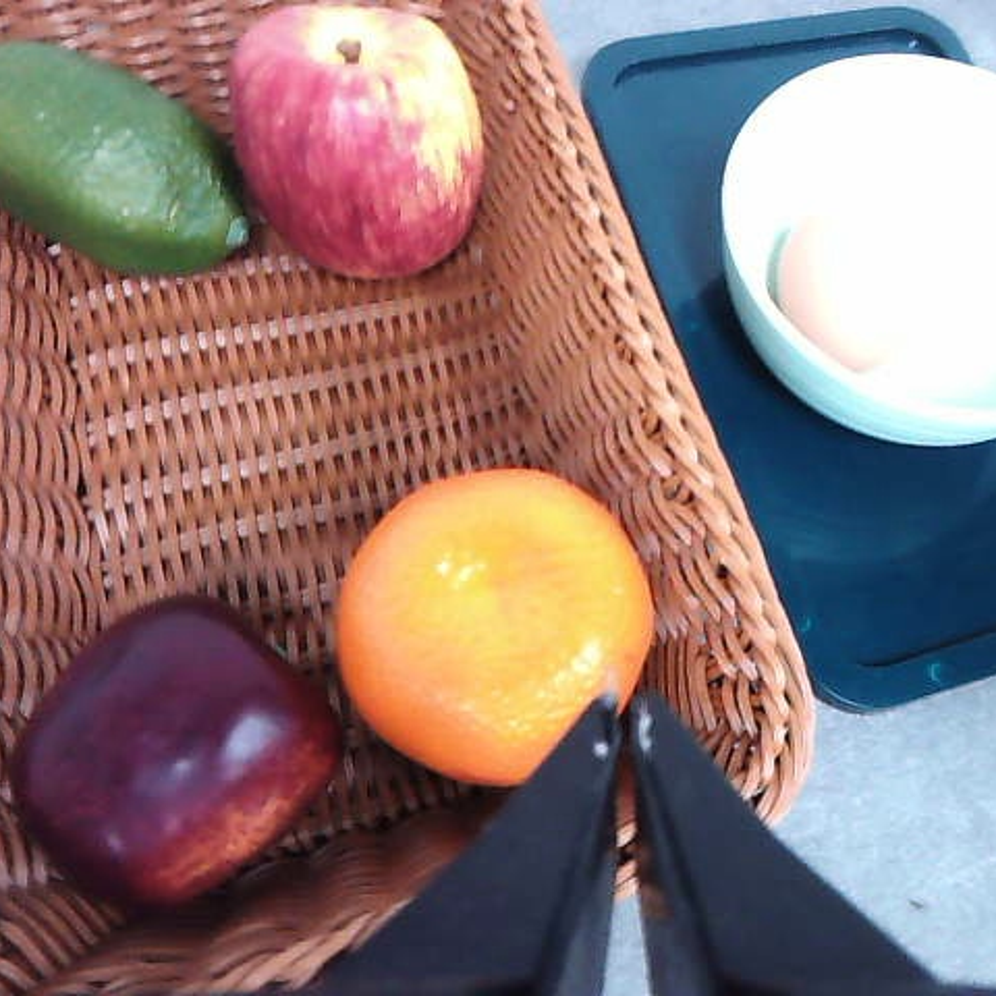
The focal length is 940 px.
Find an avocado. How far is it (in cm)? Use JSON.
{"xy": [65, 140], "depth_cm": 25.5}
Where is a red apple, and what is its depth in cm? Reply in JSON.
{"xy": [351, 98], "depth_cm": 25.1}
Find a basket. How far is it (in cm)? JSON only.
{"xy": [208, 430], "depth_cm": 28.6}
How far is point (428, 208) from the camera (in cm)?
27.3
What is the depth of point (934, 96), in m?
0.33
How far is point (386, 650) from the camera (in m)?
0.21
